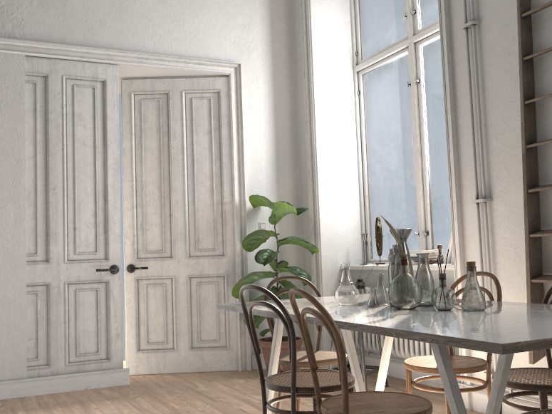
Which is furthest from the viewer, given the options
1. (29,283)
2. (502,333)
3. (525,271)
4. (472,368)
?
(29,283)

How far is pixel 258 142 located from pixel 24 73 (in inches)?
86.6

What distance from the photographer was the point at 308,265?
243 inches

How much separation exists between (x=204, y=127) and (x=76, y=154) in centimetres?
126

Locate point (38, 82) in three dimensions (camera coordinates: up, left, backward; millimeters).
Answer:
(1064, 2031, -5338)

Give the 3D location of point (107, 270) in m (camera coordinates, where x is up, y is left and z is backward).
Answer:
(-0.54, 1.44, -5.36)

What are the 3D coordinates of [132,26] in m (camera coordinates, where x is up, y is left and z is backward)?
(1.64, 1.30, -5.71)

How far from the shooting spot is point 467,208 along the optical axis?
4.24 metres

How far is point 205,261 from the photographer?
5.95 meters

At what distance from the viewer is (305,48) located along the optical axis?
6.18 m

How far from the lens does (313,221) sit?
604cm

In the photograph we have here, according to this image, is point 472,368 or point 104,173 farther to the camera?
point 104,173

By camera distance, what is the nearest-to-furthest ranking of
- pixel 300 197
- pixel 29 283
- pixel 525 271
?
1. pixel 525 271
2. pixel 29 283
3. pixel 300 197

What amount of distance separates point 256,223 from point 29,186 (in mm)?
2081

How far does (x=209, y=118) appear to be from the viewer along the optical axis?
6087 millimetres

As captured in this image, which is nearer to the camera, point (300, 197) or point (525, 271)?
point (525, 271)

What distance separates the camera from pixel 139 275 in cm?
591

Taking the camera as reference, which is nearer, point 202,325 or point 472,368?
point 472,368

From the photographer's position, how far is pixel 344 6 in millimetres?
6323

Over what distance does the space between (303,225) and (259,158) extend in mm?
790

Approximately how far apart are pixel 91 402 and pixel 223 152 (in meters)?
2.54

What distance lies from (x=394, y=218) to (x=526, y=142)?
218 centimetres

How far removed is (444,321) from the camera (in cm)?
239
